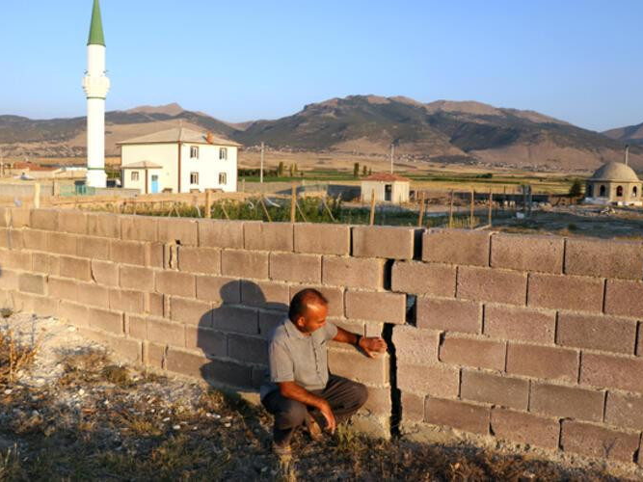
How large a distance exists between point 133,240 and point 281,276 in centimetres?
187

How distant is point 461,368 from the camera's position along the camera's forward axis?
4.84 meters

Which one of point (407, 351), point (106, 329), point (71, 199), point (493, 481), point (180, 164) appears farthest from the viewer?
point (180, 164)

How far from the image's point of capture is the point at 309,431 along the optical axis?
493 centimetres

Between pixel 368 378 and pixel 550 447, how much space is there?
1410 mm

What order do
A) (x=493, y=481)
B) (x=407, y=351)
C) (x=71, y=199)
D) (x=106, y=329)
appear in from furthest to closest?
(x=71, y=199) > (x=106, y=329) > (x=407, y=351) > (x=493, y=481)

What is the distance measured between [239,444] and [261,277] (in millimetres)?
1414

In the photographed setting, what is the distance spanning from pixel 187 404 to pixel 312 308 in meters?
1.83

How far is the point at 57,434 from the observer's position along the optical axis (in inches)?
199

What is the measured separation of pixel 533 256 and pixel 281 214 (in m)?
18.2

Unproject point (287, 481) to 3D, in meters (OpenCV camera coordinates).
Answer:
(-0.22, 1.55, 4.28)

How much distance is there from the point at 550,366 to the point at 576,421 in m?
0.40

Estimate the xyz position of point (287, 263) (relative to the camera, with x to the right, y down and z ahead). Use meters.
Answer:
(-0.28, 0.19, 5.55)

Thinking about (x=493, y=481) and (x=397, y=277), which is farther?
(x=397, y=277)

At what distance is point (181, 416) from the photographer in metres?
5.47

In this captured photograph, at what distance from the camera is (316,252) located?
213 inches

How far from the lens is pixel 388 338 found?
205 inches

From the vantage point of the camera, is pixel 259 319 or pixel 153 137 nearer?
pixel 259 319

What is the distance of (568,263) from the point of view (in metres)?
4.46

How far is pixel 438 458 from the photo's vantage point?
15.0ft

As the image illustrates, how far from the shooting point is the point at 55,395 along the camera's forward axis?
581 cm

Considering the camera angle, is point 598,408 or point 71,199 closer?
point 598,408

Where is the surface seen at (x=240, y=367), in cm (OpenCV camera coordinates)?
(-71, 112, 585)
